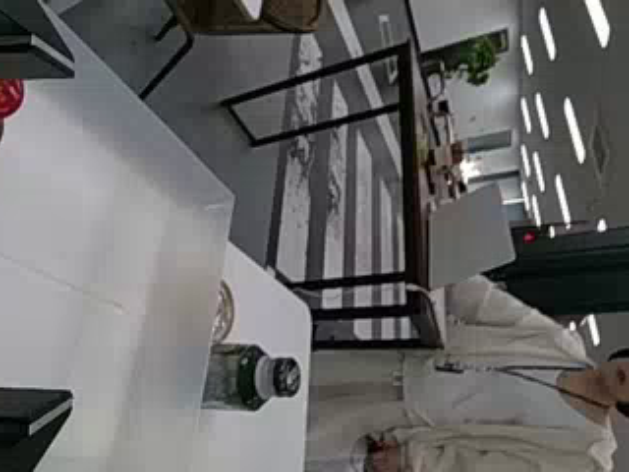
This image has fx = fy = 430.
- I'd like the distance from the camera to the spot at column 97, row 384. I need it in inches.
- I'd say 13.9 in.
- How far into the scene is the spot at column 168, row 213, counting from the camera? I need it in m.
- About 0.463 m from the camera.
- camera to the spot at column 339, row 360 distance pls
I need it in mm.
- Maybe 1588 mm.
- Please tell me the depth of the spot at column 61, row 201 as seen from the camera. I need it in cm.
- About 34.4 cm from the camera.
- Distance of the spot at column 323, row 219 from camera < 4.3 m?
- Yes.
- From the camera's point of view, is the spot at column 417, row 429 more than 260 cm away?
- No.
